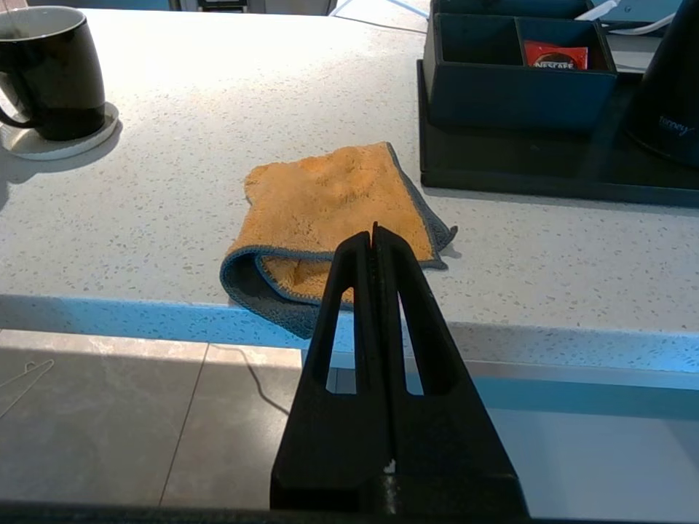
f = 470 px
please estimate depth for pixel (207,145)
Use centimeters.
approx. 42.1 cm
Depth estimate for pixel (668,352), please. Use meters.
approx. 0.296 m
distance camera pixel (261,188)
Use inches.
approx. 13.6 in
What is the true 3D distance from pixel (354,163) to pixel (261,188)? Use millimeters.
approx. 86 mm
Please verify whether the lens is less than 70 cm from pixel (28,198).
yes
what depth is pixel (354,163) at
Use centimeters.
approx. 38.7 cm
